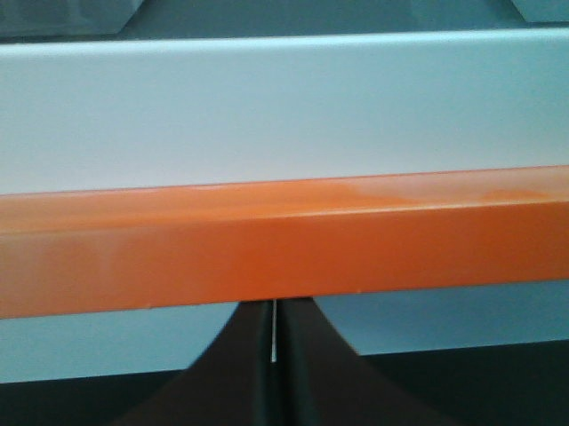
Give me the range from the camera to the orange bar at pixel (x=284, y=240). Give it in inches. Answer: Estimated at 4.0 in.
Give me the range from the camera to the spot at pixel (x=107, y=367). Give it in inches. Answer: Estimated at 7.2 in.
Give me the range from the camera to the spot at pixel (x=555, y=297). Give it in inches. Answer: Estimated at 7.3 in.
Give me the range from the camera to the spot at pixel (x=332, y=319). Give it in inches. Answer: Estimated at 5.9 in.
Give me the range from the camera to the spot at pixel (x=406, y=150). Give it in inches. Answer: Estimated at 5.1 in.
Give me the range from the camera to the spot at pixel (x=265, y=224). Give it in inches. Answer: Estimated at 4.0 in.
